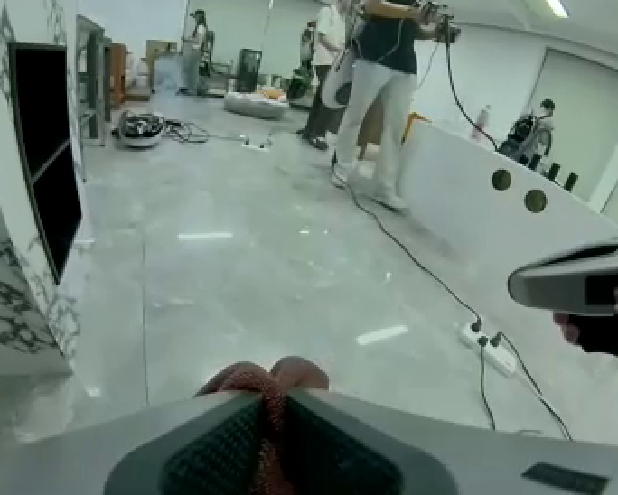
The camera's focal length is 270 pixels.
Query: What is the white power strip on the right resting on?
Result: the shiny floor
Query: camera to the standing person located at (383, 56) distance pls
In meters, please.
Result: 1.43
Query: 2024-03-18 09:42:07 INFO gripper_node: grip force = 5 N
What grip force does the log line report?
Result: 5 N
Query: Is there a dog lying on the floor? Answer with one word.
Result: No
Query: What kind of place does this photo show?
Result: It shows a bright indoor room with a shiny, light grey tiled floor.
